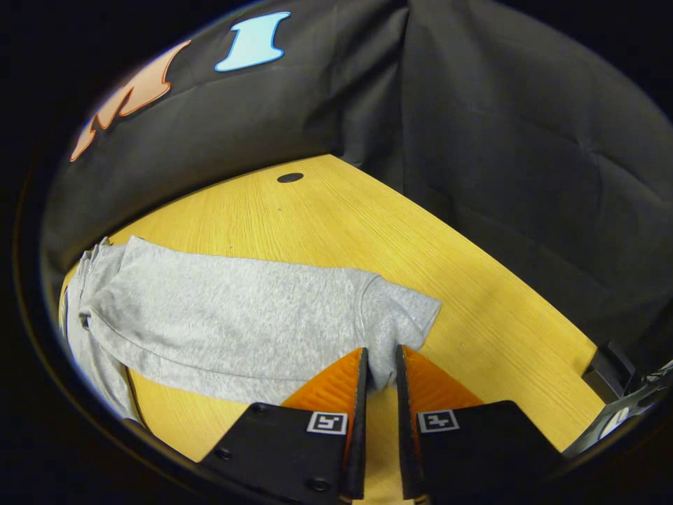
> Quick one: how much further out is the table seen at (x=366, y=217) than pixel (x=514, y=281)?
4.3 inches
> checking depth order, pixel (x=528, y=151) or pixel (x=285, y=118) nearer the camera?
pixel (x=528, y=151)
> What's the depth to pixel (x=295, y=102)?
16.4 inches
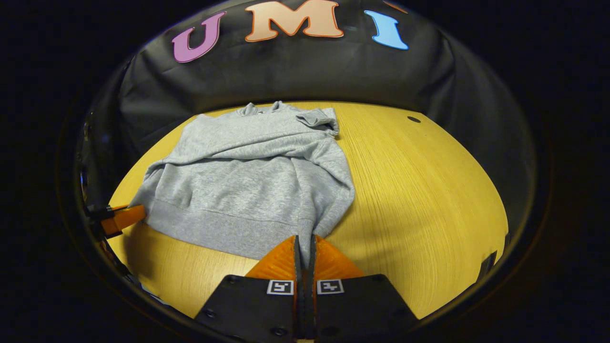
> Quick one: how much further out is the booth wall seen at (x=286, y=75) than pixel (x=221, y=219)?
11.0 inches
> checking depth order, pixel (x=424, y=152) or pixel (x=306, y=192) nearer the camera?
pixel (x=306, y=192)
> What's the depth to pixel (x=304, y=94)?
19.5 inches
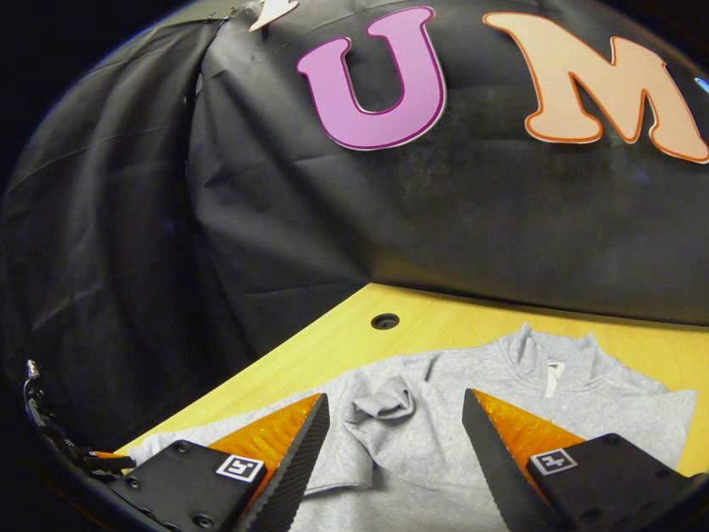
> checking depth order, the garment seen at (x=410, y=480) or the black cloth wall seen at (x=359, y=219) nearer the camera?
the garment
> What's the depth to the collar seen at (x=556, y=350)?
11.0 inches
